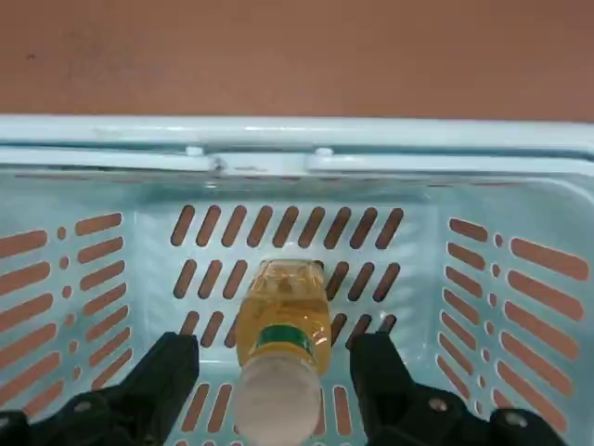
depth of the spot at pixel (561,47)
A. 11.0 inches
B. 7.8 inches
A
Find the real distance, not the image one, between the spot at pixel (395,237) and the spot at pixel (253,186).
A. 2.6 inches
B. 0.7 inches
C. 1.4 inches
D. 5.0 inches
D
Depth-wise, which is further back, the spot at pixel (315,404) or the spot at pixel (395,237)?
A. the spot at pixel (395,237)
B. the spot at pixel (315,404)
A
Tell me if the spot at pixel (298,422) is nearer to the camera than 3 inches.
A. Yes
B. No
B
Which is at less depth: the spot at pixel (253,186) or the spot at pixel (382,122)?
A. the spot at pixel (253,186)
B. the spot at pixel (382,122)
B
